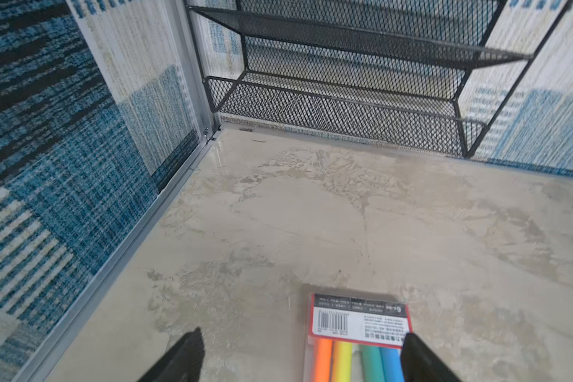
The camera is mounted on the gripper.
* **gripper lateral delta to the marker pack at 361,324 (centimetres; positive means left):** -5.7
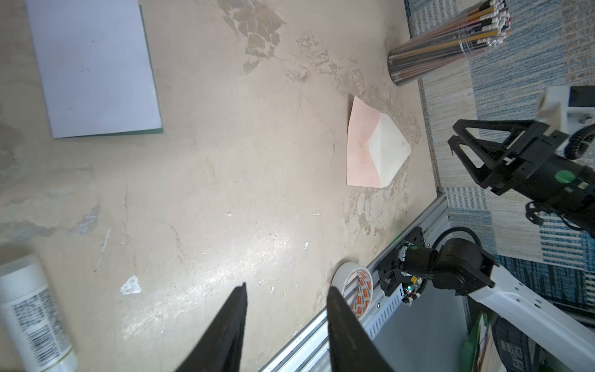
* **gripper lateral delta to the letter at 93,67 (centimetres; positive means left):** 17.3
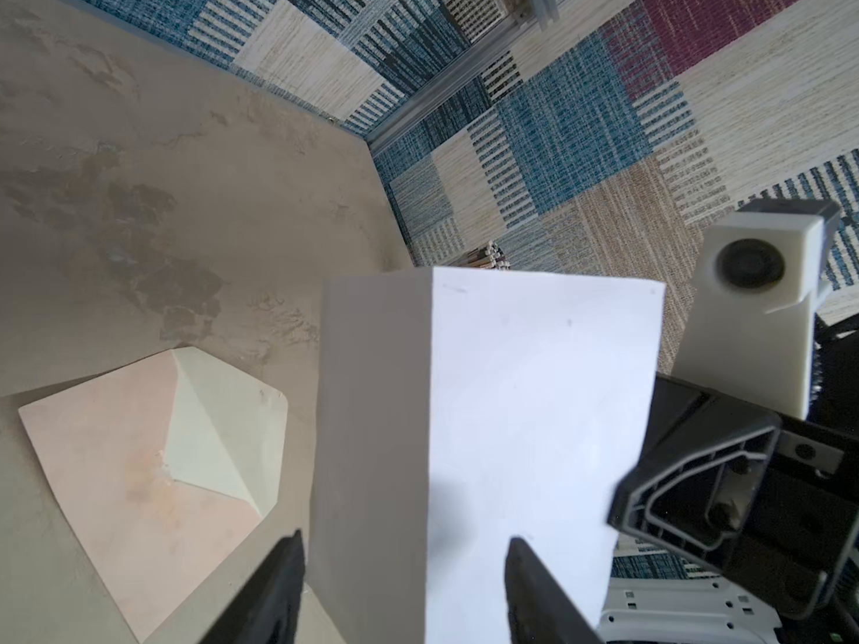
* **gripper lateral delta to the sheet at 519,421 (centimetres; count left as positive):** -3.4
